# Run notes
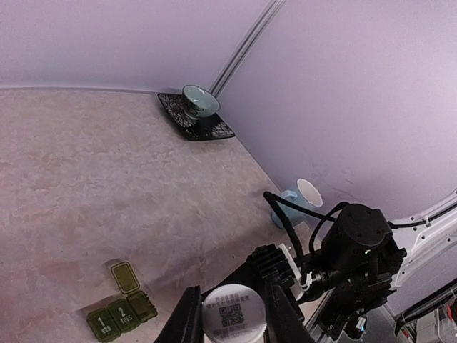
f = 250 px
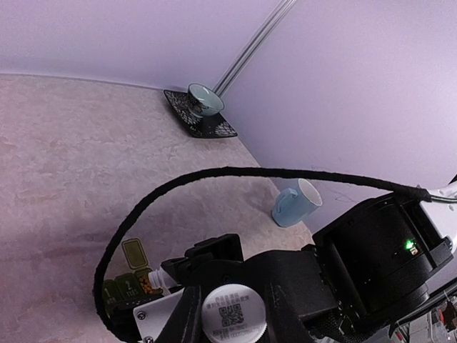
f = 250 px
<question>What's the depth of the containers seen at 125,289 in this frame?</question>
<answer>roughly 26 centimeters</answer>
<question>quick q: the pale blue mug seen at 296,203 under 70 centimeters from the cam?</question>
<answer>yes</answer>
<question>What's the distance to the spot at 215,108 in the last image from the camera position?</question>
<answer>roughly 71 centimeters</answer>
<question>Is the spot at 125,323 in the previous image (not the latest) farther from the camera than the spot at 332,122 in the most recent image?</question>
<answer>no</answer>
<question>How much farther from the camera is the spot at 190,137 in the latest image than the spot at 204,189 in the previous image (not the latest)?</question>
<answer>10 centimeters</answer>
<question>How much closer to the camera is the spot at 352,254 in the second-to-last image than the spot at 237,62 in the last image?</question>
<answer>62 centimeters</answer>
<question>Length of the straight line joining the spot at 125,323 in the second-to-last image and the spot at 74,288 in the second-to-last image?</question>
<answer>roughly 8 centimeters</answer>
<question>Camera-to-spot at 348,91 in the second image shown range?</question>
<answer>roughly 66 centimeters</answer>
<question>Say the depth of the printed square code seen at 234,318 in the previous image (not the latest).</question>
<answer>roughly 8 centimeters</answer>
